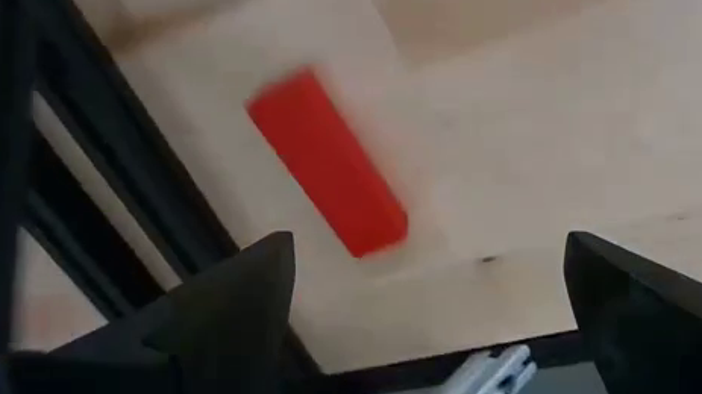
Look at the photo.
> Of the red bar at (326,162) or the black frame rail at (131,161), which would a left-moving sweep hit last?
the black frame rail
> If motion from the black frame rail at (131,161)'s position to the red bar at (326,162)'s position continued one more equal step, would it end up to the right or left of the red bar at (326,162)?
right
